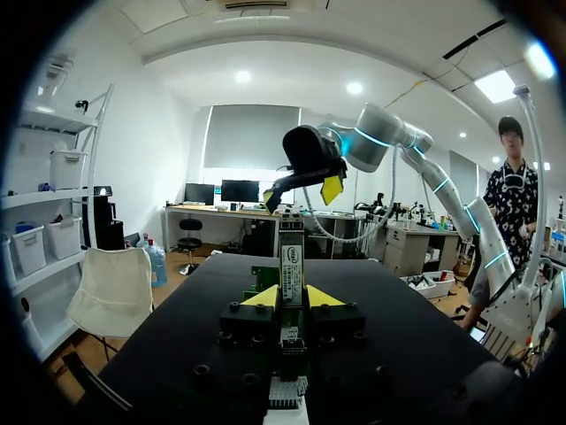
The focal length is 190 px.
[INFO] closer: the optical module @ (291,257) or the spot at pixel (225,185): The optical module @ (291,257).
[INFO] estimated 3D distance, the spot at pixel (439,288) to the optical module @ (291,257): 2.3m.
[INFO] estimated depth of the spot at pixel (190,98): 2.4m.
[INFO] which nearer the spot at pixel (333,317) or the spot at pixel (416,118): The spot at pixel (333,317).
